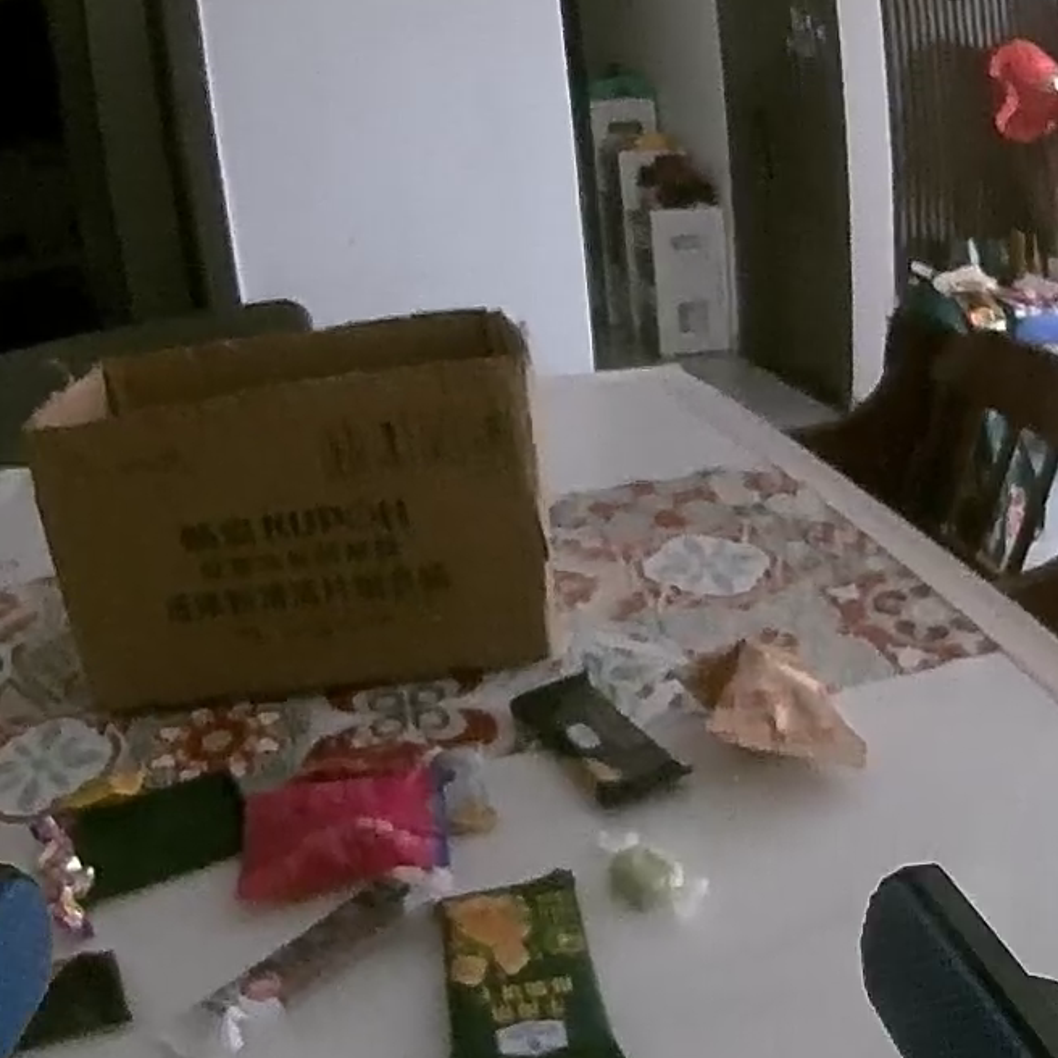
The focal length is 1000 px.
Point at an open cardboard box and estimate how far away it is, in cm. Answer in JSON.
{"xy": [289, 512], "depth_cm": 43.5}
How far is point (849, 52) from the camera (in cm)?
245.4
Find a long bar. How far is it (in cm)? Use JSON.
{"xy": [289, 966], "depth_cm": 30.3}
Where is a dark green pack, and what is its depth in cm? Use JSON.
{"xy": [155, 834], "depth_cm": 37.9}
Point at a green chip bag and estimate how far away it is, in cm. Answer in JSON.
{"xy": [526, 987], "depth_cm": 28.9}
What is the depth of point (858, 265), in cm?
275.2
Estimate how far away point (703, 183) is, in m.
3.727
